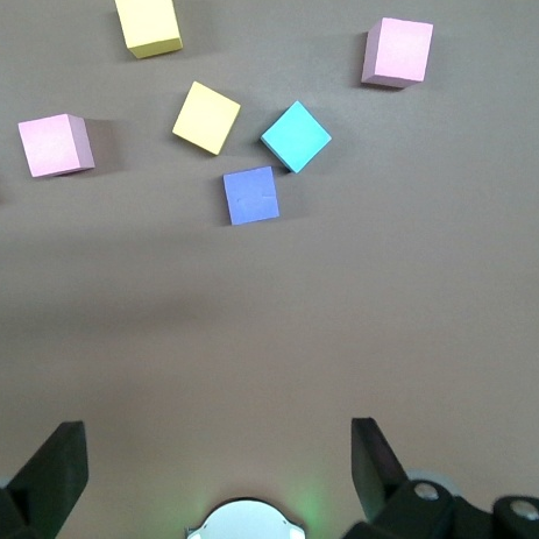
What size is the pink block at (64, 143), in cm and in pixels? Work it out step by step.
Actual span ~ 7.4 cm
Opposite edges: (24, 151), (87, 139)
Span in the image = sqrt((87 - 24)**2 + (151 - 139)**2) = 64 px
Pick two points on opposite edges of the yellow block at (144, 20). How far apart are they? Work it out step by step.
Actual span ~ 6.1 cm
Opposite edges: (121, 26), (174, 13)
Span in the image = sqrt((174 - 121)**2 + (26 - 13)**2) = 55 px
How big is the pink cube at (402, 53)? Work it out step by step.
Actual span ~ 7.5 cm
Opposite edges: (365, 49), (428, 57)
Span in the image = sqrt((428 - 365)**2 + (57 - 49)**2) = 64 px
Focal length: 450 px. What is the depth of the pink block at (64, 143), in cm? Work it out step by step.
Depth = focal length * actual span / span in the image = 450 * 7.4 / 64 = 52.0 cm
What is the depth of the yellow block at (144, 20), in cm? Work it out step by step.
Depth = focal length * actual span / span in the image = 450 * 6.1 / 55 = 49.9 cm
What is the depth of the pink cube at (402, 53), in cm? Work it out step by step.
Depth = focal length * actual span / span in the image = 450 * 7.5 / 64 = 52.7 cm
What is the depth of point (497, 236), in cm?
62.6
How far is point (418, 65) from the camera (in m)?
0.520
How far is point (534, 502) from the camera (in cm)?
9.6
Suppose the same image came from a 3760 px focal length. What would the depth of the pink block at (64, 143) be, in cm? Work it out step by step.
Depth = focal length * actual span / span in the image = 3760 * 7.4 / 64 = 434.8 cm
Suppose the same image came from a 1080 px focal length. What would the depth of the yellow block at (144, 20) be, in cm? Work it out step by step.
Depth = focal length * actual span / span in the image = 1080 * 6.1 / 55 = 119.8 cm
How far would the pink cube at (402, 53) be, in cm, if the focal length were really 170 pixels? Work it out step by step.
Depth = focal length * actual span / span in the image = 170 * 7.5 / 64 = 19.9 cm
